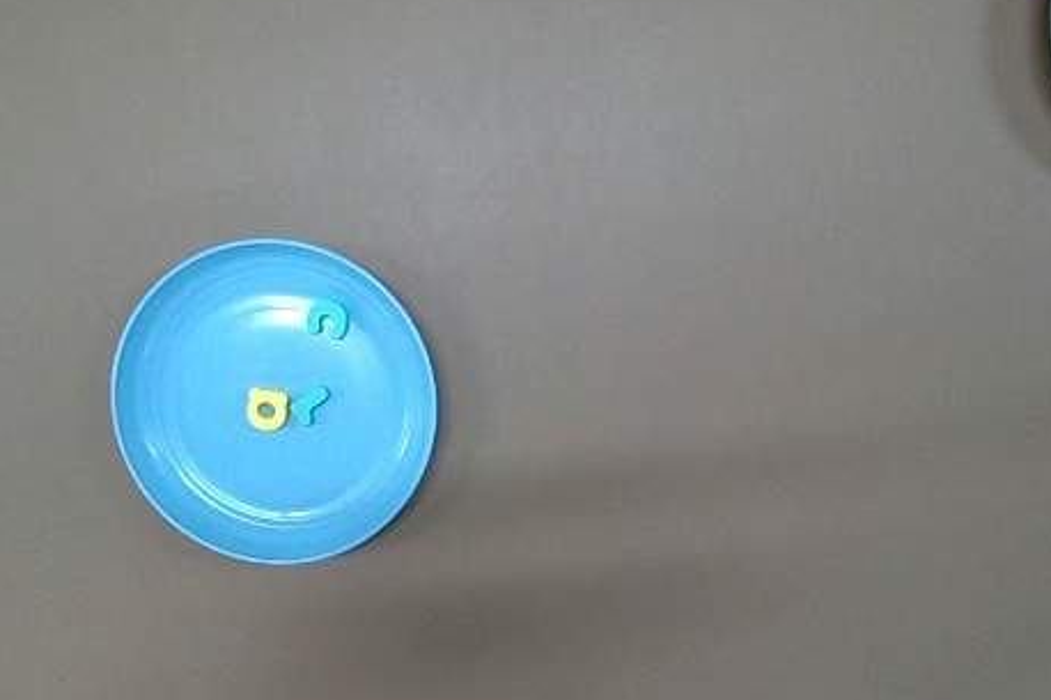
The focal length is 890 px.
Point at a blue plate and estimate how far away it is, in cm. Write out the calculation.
Position in the image: (274, 375)
Edge pixels: (274, 239), (274, 561)
Size in pixels = 561 − 239 = 322 px
Physical size ≈ 19.7 cm
Distance from the camera = focal length × physical size ÷ size in pixels = 890 × 19.7 ÷ 322 = 54.5 cm
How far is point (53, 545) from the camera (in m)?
0.58
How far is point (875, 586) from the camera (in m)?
0.57
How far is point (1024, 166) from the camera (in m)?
0.52
